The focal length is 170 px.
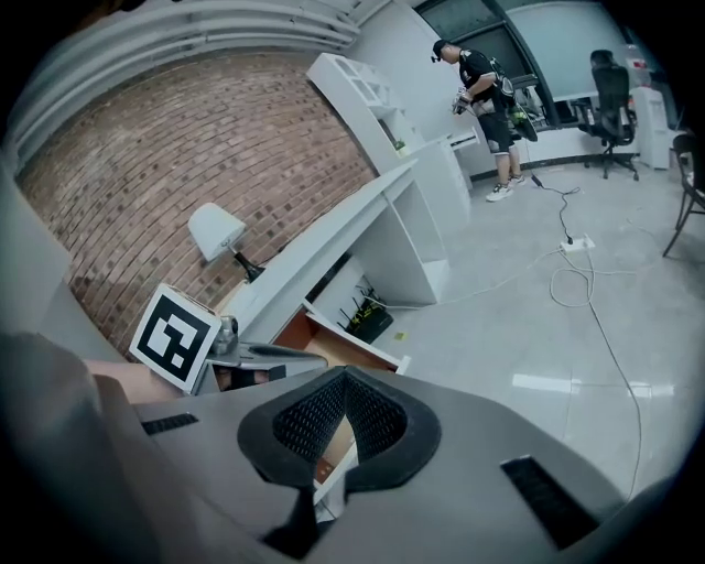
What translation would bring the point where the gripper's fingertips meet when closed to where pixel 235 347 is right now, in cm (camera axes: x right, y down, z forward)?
(-11.0, 1.3, 3.8)

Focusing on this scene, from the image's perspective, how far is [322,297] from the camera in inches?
36.57

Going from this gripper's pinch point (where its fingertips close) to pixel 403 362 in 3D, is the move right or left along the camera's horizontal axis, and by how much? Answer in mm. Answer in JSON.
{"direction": "right", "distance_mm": 98}

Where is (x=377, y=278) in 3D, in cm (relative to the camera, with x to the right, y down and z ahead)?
(17.5, -3.1, 107.4)

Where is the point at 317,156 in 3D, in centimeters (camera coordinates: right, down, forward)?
(-23.6, -91.7, 103.6)

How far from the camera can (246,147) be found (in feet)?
2.379

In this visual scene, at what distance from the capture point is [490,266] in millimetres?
852

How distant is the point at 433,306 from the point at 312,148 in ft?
4.472

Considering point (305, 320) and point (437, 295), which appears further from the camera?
point (437, 295)

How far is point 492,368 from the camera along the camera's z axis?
0.519 metres

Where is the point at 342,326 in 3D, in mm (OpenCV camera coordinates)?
(-56, 293, 1100)

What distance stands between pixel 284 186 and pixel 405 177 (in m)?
0.700

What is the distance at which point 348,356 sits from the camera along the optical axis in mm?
446

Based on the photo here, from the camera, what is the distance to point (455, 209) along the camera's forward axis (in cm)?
118.4

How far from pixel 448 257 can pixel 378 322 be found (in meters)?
0.718

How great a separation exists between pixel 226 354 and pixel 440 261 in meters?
1.186

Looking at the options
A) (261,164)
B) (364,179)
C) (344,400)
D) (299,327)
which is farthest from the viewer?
(364,179)

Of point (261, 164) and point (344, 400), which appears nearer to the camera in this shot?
point (344, 400)

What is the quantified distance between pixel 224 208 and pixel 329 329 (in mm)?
828

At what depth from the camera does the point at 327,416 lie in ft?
0.244

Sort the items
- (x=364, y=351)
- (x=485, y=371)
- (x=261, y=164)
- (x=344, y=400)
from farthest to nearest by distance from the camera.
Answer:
(x=261, y=164), (x=485, y=371), (x=364, y=351), (x=344, y=400)

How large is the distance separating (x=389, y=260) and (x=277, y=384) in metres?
0.868

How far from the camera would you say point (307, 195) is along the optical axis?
3.288 feet

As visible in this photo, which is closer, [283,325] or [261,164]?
[283,325]

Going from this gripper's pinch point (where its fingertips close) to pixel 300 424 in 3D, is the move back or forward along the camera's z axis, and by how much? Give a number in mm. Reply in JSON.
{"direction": "back", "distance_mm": 48}

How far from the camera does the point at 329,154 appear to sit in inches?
43.31

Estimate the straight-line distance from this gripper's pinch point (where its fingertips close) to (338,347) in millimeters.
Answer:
388
